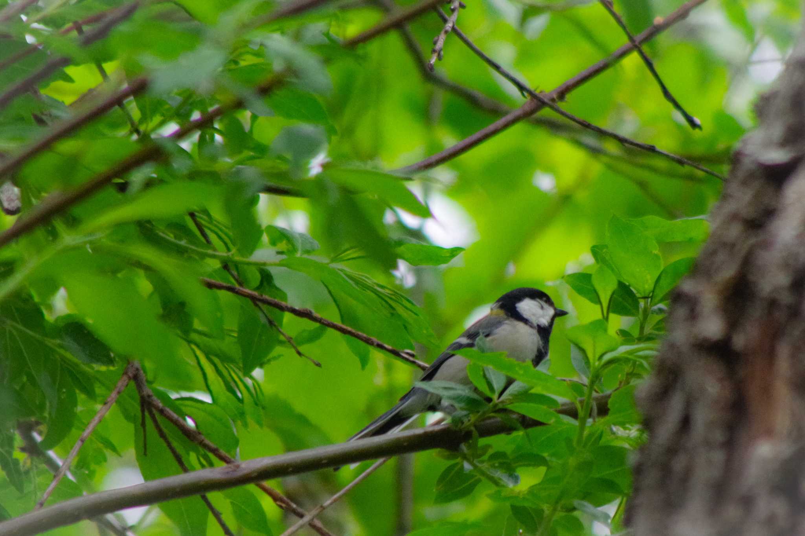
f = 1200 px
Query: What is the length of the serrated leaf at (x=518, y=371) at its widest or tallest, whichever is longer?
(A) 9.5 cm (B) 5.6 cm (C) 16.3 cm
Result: (B)
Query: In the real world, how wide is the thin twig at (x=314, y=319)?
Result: 0.4 cm
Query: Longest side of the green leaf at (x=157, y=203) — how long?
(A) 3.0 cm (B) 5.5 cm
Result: (B)
